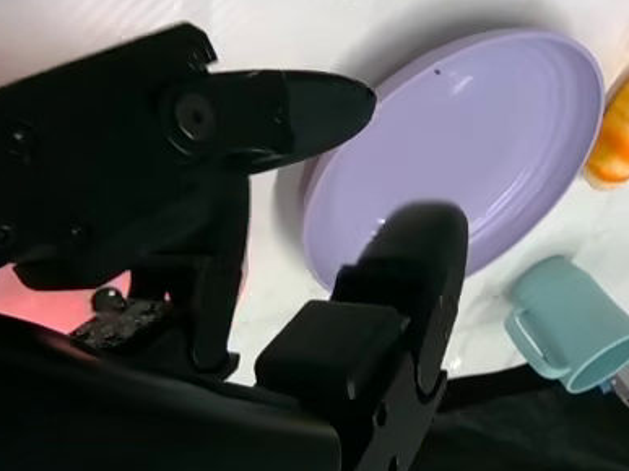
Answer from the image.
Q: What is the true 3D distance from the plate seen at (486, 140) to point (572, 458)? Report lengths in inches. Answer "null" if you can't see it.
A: ~32.5in
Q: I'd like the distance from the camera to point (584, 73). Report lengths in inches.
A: ~14.1in
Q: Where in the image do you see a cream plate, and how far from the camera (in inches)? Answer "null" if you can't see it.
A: null
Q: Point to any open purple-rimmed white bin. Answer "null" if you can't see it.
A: null
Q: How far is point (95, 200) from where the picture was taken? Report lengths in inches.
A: ~3.0in
